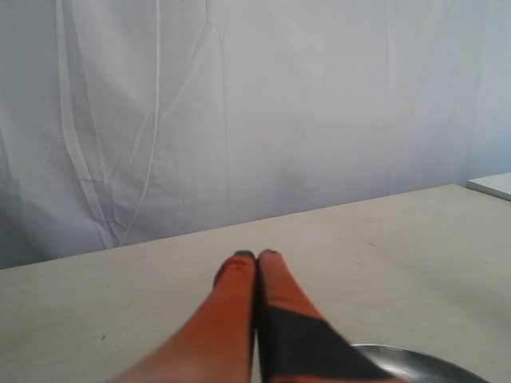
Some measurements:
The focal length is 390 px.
(1) From where the fingers are now, what move reaches the shiny plate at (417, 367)? Give all three directions. Roughly is fine.
Solution: Move 173 millimetres to the right, 271 millimetres down and 224 millimetres forward.
